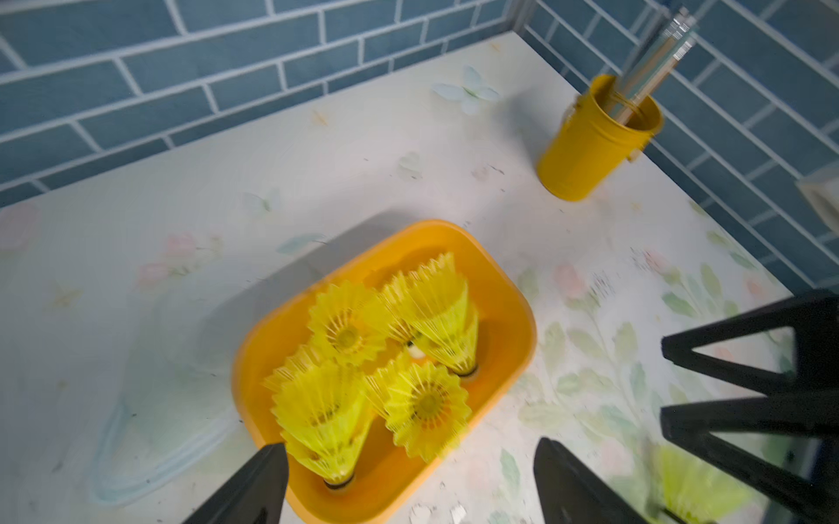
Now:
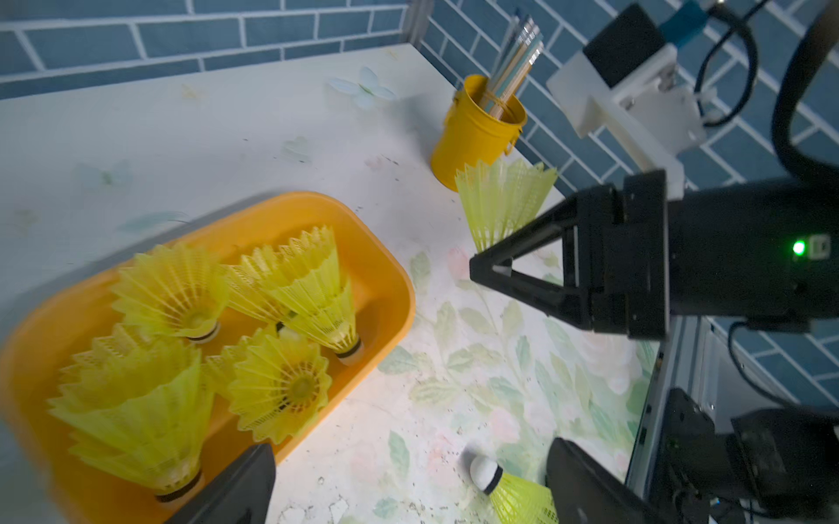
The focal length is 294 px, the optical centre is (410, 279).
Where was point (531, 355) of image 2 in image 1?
[646, 385]
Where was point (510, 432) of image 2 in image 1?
[622, 465]
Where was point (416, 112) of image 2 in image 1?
[521, 112]
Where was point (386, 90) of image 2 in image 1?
[491, 90]
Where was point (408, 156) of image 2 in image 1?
[513, 163]
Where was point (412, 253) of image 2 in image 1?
[519, 269]
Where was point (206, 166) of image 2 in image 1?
[336, 188]
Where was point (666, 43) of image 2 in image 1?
moved
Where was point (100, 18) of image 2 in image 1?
[258, 63]
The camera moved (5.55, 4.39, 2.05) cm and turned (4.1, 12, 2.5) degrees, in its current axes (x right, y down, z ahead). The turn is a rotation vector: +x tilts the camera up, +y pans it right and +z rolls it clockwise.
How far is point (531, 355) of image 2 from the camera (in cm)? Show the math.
In image 1: (646, 385)
Lens distortion: small
With the camera's turn undone = (646, 385) rotated by (-4.1, -12, -2.5) degrees = (567, 386)
Parallax in x = 567 − 531 = 36 px
Pixels from centre = 567 − 410 = 157 px
Depth = (focal length × move right − pixels from centre × move ahead) / parallax = (294 × 5.55 − 157 × 2.05) / 36 = (1631.7 − 321.85) / 36 = 1309.85 / 36 = 36.4 cm
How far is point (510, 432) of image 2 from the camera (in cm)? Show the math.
In image 1: (622, 465)
Lens distortion: small, but non-square pixels can throw off triangulation
Depth ≈ 31.3 cm
